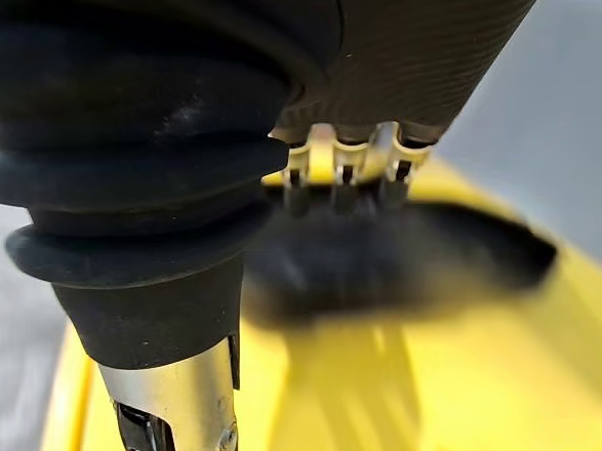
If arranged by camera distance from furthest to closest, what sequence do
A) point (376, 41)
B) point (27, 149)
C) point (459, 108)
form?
point (459, 108) → point (376, 41) → point (27, 149)

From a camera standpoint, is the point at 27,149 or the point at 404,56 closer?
the point at 27,149

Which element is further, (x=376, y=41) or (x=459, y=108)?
(x=459, y=108)

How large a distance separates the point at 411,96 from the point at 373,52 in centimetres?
2.2

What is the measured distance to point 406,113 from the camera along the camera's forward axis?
9.9 centimetres

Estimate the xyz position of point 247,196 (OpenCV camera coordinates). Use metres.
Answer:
(-0.011, -0.006, 0.067)

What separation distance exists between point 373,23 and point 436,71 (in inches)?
0.95

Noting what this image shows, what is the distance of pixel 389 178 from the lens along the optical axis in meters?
0.165

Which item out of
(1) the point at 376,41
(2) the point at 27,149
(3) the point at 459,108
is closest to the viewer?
(2) the point at 27,149

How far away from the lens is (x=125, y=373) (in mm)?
67

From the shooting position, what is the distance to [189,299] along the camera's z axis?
0.064m

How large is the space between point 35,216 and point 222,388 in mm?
58

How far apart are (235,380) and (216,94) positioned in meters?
0.074

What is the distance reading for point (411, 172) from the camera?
0.517 ft

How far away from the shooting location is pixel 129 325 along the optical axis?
0.204 ft

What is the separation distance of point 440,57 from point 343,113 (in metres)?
0.033

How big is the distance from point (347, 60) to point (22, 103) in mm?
63

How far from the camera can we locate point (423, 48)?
0.072 metres

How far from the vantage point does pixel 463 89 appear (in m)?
0.091

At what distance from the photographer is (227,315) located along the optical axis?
72mm

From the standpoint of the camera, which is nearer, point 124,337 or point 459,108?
point 124,337

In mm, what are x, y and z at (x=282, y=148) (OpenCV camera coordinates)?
(-4, -17, 69)

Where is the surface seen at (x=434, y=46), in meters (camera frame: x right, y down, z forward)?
(0.030, -0.040, 0.071)
